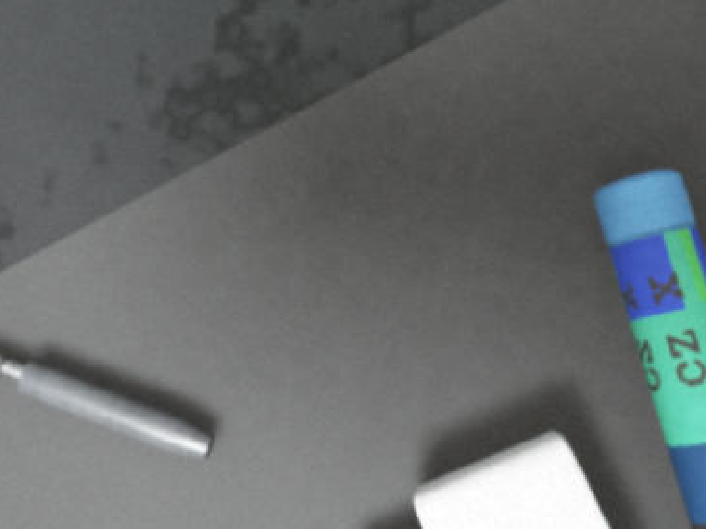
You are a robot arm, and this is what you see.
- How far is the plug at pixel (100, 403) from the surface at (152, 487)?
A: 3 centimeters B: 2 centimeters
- B: 2 centimeters
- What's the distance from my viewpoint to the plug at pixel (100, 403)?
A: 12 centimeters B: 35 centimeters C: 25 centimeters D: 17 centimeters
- D: 17 centimeters
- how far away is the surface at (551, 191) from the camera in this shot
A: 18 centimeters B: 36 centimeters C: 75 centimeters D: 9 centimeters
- A: 18 centimeters
